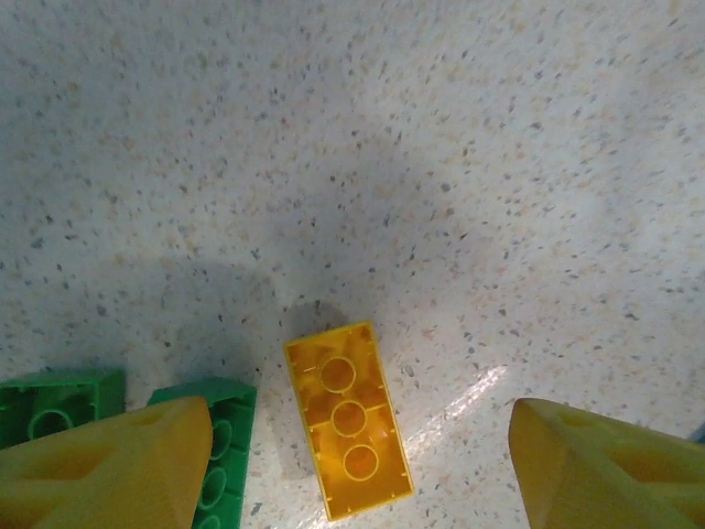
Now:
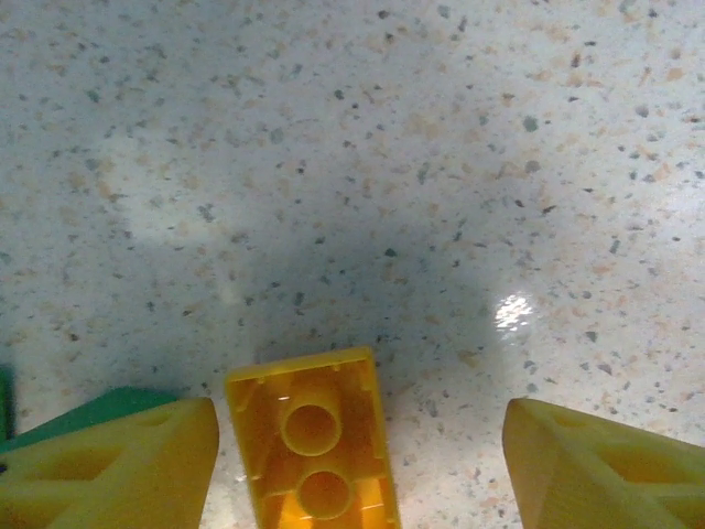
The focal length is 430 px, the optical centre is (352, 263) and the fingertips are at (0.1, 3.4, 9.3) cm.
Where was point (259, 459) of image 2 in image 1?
[307, 399]
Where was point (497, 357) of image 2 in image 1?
[446, 332]
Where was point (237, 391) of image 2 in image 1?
[291, 353]
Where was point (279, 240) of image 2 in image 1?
[302, 268]
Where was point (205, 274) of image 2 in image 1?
[256, 293]
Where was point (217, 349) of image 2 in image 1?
[265, 344]
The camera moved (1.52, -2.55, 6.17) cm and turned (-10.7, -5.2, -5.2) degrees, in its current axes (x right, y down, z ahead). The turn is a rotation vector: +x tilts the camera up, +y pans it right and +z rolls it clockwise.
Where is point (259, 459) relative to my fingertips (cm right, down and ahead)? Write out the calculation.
Same point in image 1: (307, 399)
Lens distortion: small
With the camera's turn undone = (307, 399) rotated by (10.7, 5.2, 5.2) degrees = (339, 312)
Shift in y = 312 - 459 = -147 px
Pixels from centre = 312 - 263 = 49 px
Depth = (focal length × move down - pixels from centre × move ahead) / shift = (430 × (-2.55) - 49 × 6.17) / (-147) = (-1096.5 - 302.33) / (-147) = -1398.83 / (-147) = 9.5 cm
Right of the camera = (x - centre x) × depth / focal length = (259 - 352) × 9.5 / 430 = -2.1 cm
Down from the camera = (y - centre y) × depth / focal length = (459 - 263) × 9.5 / 430 = 4.3 cm
From the fingertips = (right, down, depth) - fingertips = (-2.1, 4.3, 9.5) - (0.1, 3.4, 9.3) = (-2.2, 0.9, 0.2) cm
Between the fingers? maybe
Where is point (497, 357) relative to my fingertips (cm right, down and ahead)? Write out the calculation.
Same point in image 1: (446, 332)
Lens distortion: small
With the camera's turn undone = (446, 332) rotated by (10.7, 5.2, 5.2) degrees = (483, 262)
Shift in y = 262 - 357 = -95 px
Pixels from centre = 262 - 263 = -1 px
Depth = (focal length × move down - pixels from centre × move ahead) / shift = (430 × (-2.55) - (-1) × 6.17) / (-95) = (-1096.5 - (-6.17)) / (-95) = -1090.33 / (-95) = 11.5 cm
Right of the camera = (x - centre x) × depth / focal length = (497 - 352) × 11.5 / 430 = 3.9 cm
Down from the camera = (y - centre y) × depth / focal length = (357 - 263) × 11.5 / 430 = 2.5 cm
From the fingertips = (right, down, depth) - fingertips = (3.9, 2.5, 11.5) - (0.1, 3.4, 9.3) = (3.8, -0.9, 2.2) cm
Between the fingers? no
